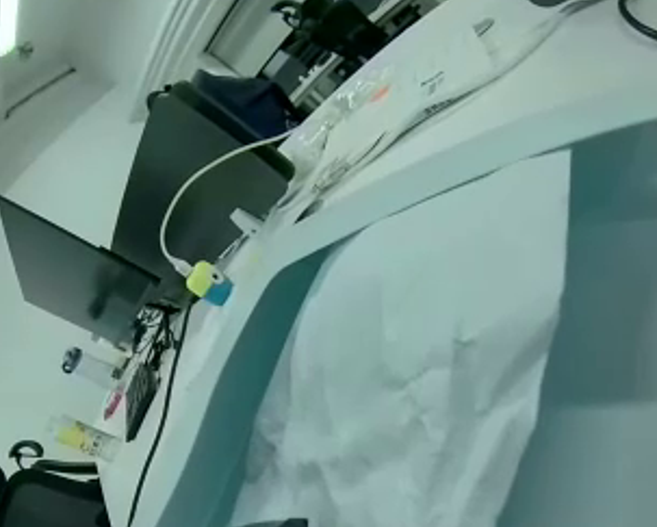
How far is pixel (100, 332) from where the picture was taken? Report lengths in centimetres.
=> 96.2 centimetres
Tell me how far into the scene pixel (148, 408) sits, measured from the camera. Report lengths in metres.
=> 0.565 metres
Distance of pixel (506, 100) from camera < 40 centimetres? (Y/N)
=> Y
